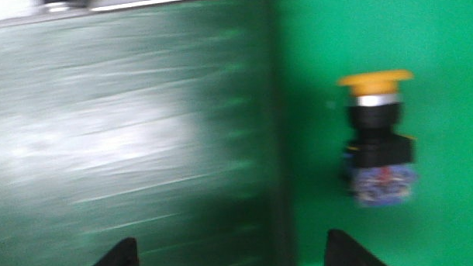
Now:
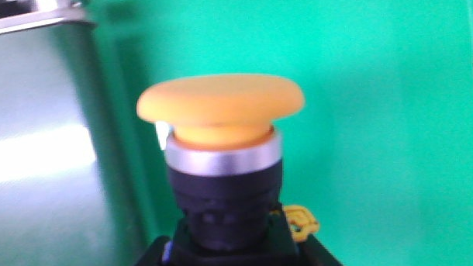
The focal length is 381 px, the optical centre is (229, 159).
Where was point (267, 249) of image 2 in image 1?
moved
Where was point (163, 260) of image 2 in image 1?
on the gripper
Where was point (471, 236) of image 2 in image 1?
out of view
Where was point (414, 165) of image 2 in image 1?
out of view
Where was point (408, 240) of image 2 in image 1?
out of view
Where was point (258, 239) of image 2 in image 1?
moved
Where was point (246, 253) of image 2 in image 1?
moved
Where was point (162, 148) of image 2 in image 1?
hidden
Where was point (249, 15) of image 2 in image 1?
out of view
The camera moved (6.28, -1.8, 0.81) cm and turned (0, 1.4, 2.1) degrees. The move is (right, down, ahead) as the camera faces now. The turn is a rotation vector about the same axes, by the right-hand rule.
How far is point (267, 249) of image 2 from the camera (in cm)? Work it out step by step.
Match in image 1: it moved, so can't triangulate
Depth ≈ 9.5 cm
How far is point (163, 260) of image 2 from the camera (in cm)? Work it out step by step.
Match in image 1: it moves with the camera, so can't triangulate
Depth ≈ 9.6 cm
